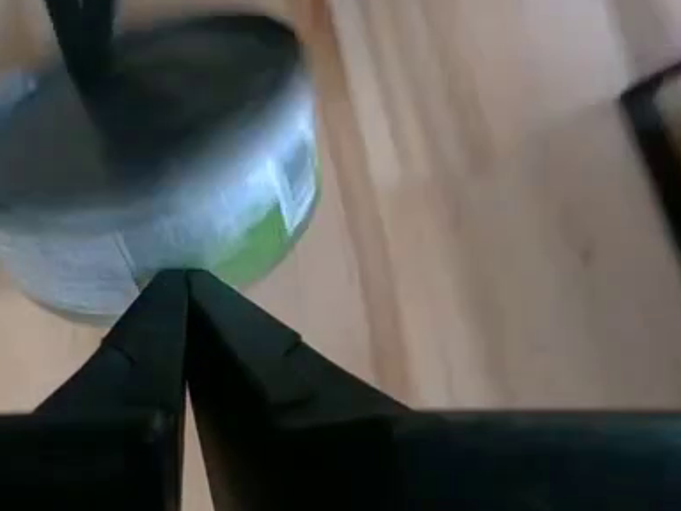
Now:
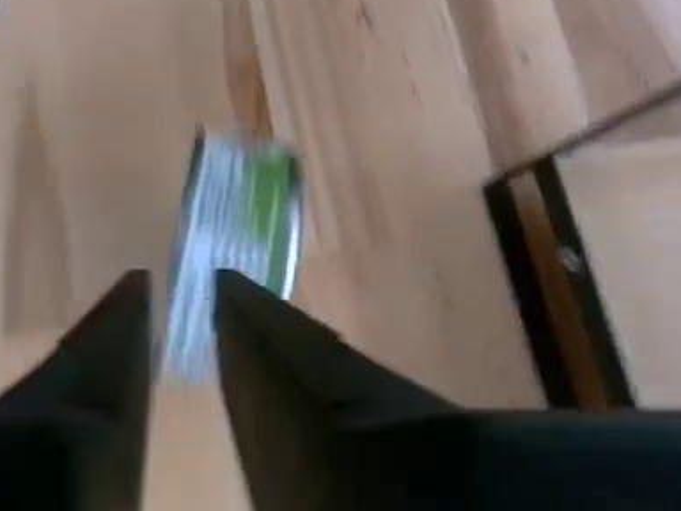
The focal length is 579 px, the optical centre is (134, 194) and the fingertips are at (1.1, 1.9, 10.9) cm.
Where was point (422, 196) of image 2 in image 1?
[540, 107]
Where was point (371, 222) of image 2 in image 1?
[471, 142]
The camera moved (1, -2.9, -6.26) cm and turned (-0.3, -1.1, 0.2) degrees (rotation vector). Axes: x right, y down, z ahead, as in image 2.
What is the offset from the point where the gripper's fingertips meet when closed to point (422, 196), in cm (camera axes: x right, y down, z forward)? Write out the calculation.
Match in image 1: (540, 107)
Lens distortion: small
With the camera's turn undone = (540, 107) rotated by (0.3, 1.1, -0.2) degrees = (557, 101)
Parallax in x = 557 - 422 = 135 px
Pixels from centre = 557 - 134 = 423 px
Depth = (focal length * move right - pixels from centre * move ahead) / parallax = (579 * 1 - 423 * (-6.26)) / 135 = (579 - (-2647.98)) / 135 = 3226.98 / 135 = 23.9 cm
Right of the camera = (x - centre x) * depth / focal length = (422 - 134) * 23.9 / 579 = 11.9 cm
Down from the camera = (y - centre y) * depth / focal length = (196 - 194) * 23.9 / 579 = 0.1 cm
From the fingertips = (right, down, depth) - fingertips = (11.9, 0.1, 23.9) - (1.1, 1.9, 10.9) = (10.8, -1.8, 13.0) cm
Would closing now pinch that exact spot? no
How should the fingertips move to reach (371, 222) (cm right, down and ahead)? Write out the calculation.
Match in image 1: (471, 142)
Lens distortion: small
With the camera's turn undone = (471, 142) rotated by (0.3, 1.1, -0.2) degrees = (486, 137)
Parallax in x = 486 - 371 = 115 px
Pixels from centre = 486 - 134 = 352 px
Depth = (focal length * move right - pixels from centre * move ahead) / parallax = (579 * 1 - 352 * (-6.26)) / 115 = (579 - (-2203.52)) / 115 = 2782.52 / 115 = 24.2 cm
Right of the camera = (x - centre x) * depth / focal length = (371 - 134) * 24.2 / 579 = 9.9 cm
Down from the camera = (y - centre y) * depth / focal length = (222 - 194) * 24.2 / 579 = 1.2 cm
From the fingertips = (right, down, depth) - fingertips = (9.9, 1.2, 24.2) - (1.1, 1.9, 10.9) = (8.8, -0.7, 13.3) cm
Would closing now pinch that exact spot? no
